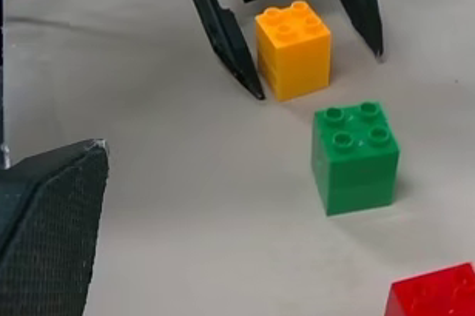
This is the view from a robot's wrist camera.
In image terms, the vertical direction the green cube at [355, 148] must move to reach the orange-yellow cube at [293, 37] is up.
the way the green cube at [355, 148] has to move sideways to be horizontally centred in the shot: left.
